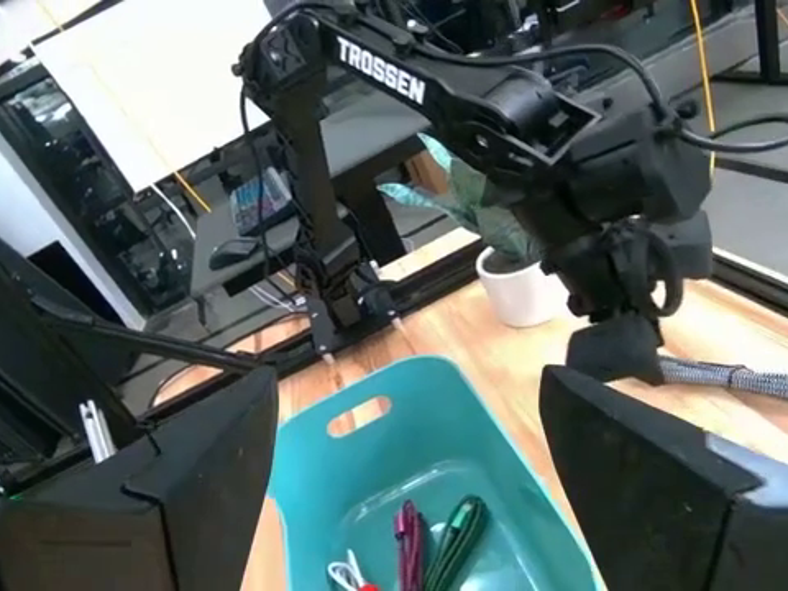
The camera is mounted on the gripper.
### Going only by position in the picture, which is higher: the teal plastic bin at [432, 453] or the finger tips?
the finger tips

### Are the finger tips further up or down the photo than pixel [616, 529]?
up

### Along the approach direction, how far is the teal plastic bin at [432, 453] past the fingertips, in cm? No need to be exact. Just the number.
31

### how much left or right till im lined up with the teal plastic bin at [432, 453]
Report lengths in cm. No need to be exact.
5 right

